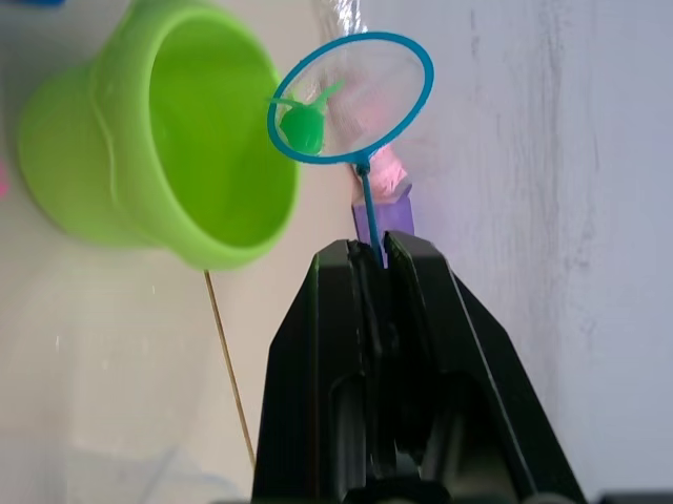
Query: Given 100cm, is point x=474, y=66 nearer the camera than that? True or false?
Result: true
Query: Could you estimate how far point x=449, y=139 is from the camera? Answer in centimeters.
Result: 57
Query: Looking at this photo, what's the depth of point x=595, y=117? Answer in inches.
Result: 20
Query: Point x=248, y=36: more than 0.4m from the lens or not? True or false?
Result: false
